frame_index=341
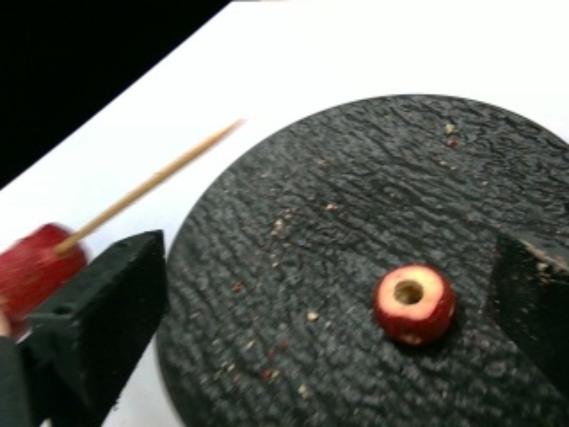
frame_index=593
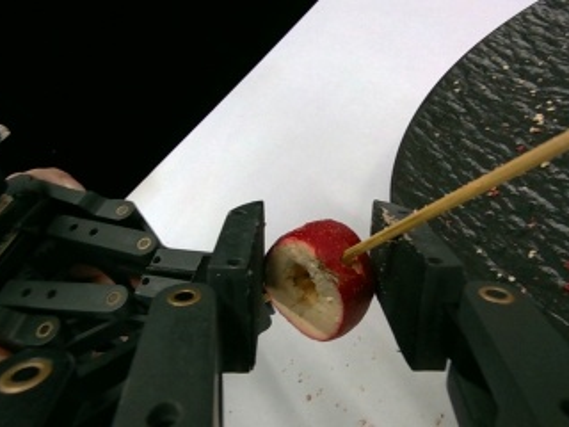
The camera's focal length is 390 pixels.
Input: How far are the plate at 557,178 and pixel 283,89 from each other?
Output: Roughly 28.2 centimeters in a straight line.
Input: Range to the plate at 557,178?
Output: I'd say 14.9 centimeters.
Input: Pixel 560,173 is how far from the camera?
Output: Depth: 15.0 centimeters.
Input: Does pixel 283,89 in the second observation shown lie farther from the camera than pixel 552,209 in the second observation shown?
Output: yep
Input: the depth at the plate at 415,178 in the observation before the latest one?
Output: Estimated at 19.9 centimeters.
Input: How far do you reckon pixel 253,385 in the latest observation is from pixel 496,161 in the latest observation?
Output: Approximately 16.0 centimeters.
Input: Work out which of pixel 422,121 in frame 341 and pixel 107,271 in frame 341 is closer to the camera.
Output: It's pixel 107,271 in frame 341.
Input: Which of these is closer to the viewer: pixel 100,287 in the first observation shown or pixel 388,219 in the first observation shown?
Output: The closer one is pixel 100,287 in the first observation shown.
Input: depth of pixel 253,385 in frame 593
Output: 20.0 centimeters or so.
